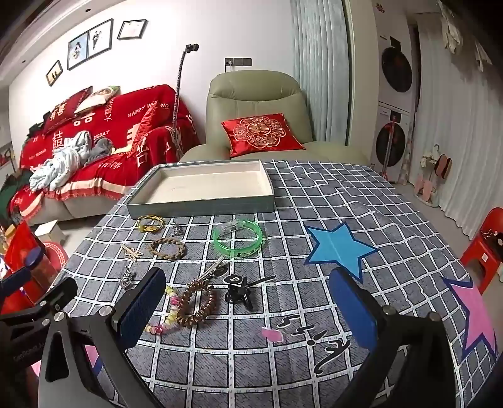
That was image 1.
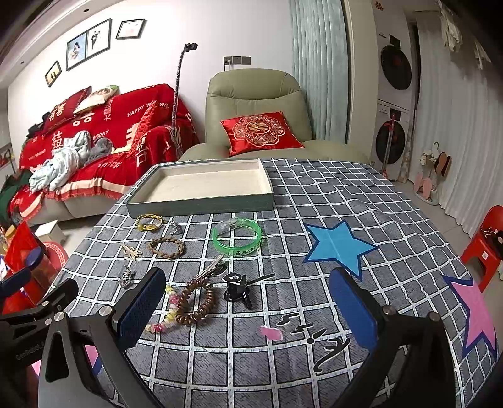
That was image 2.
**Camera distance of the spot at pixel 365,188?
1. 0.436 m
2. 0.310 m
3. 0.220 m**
1

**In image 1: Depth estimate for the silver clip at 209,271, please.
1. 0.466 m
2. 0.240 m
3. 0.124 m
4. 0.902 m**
2

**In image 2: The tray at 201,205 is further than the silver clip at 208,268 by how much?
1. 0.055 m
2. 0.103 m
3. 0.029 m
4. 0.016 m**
2

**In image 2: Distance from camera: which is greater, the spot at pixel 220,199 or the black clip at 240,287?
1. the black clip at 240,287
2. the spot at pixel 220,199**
2

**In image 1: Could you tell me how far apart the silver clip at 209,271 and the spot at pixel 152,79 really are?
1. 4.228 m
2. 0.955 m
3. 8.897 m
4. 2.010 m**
4

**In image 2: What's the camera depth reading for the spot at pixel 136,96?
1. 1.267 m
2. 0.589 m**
1

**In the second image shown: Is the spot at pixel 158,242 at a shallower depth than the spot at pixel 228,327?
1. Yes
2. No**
2

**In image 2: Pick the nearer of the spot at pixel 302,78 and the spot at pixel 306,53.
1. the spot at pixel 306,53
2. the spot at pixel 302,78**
1

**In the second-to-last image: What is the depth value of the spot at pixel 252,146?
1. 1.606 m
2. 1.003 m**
2

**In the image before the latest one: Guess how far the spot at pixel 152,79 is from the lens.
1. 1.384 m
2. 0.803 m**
1

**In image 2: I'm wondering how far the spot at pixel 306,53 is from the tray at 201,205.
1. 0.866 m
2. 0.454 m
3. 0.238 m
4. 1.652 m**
4

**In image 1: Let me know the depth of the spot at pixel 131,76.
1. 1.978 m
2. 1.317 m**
2

